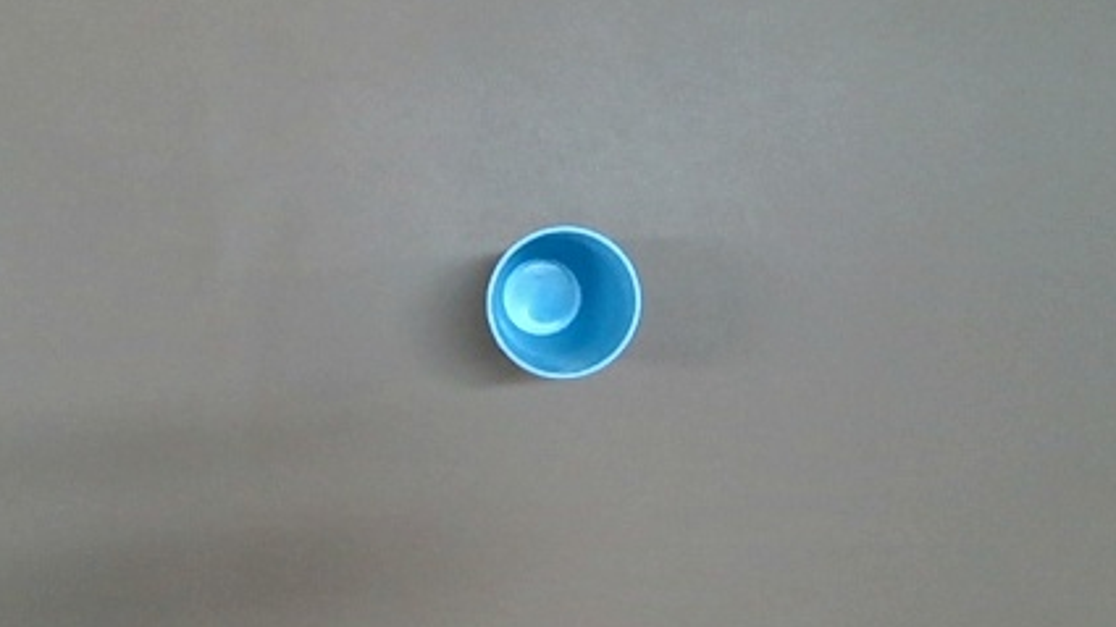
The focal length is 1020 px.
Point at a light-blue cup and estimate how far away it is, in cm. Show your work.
Location: (565, 287)
Edge pixels: (509, 356), (618, 247)
Size in pixels = √((618 − 509)² + (356 − 247)²) = 154 px
True size ≈ 9.4 cm
Distance from the camera = focal length × true size / size in pixels = 1020 × 9.4 / 154 = 62.3 cm
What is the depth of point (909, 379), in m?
0.631
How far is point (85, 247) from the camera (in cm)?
63.1
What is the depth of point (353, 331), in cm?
63.4
